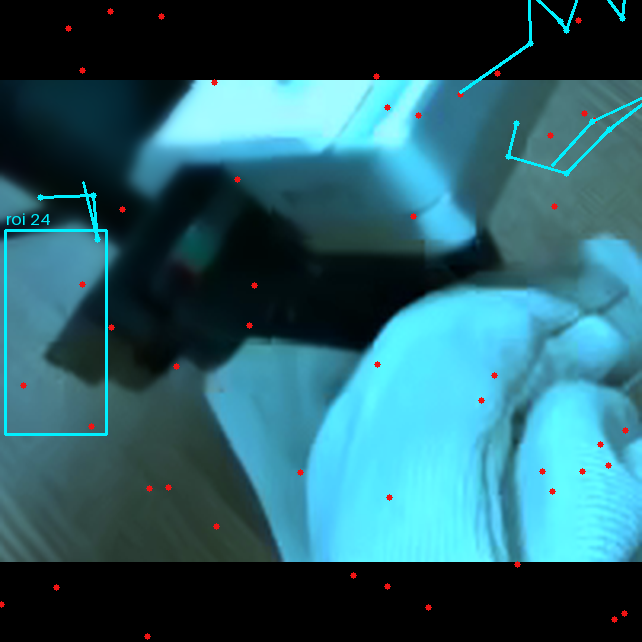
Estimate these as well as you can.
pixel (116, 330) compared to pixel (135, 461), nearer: Pixel (116, 330)
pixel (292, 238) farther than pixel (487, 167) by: 3.8 centimetres
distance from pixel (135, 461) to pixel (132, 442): 0.6 centimetres
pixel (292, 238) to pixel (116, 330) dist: 3.3 centimetres
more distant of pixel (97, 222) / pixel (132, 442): Pixel (132, 442)
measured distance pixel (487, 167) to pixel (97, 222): 9.0 centimetres
